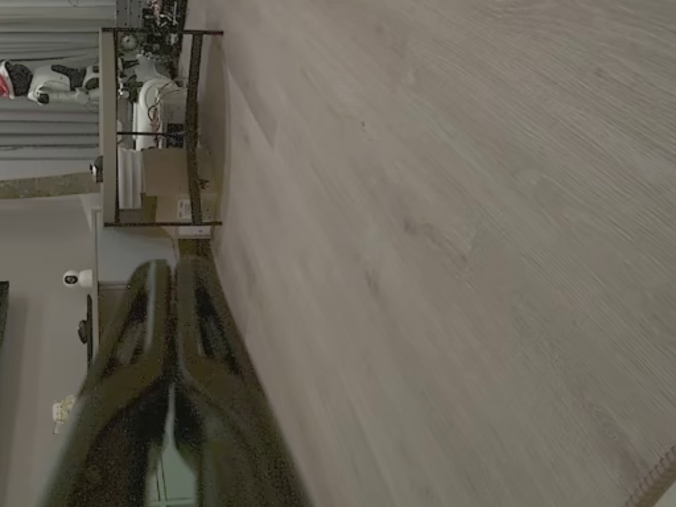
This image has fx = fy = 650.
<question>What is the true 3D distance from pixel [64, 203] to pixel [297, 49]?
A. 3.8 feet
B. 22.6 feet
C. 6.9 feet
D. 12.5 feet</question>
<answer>C. 6.9 feet</answer>
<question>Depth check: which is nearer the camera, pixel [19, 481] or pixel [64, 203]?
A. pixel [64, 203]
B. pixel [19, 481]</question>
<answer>B. pixel [19, 481]</answer>
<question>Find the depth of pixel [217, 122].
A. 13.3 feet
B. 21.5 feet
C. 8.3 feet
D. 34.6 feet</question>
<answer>C. 8.3 feet</answer>
